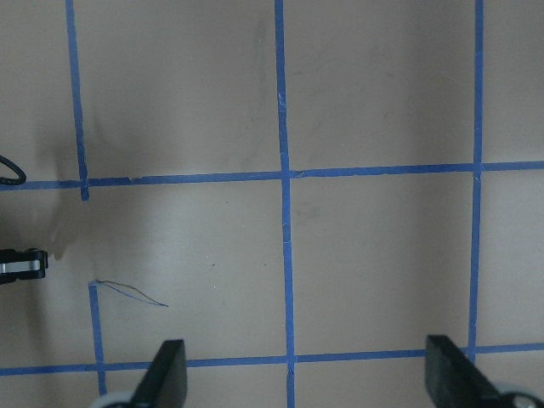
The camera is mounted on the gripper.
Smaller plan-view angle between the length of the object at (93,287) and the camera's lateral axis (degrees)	88
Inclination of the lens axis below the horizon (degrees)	82
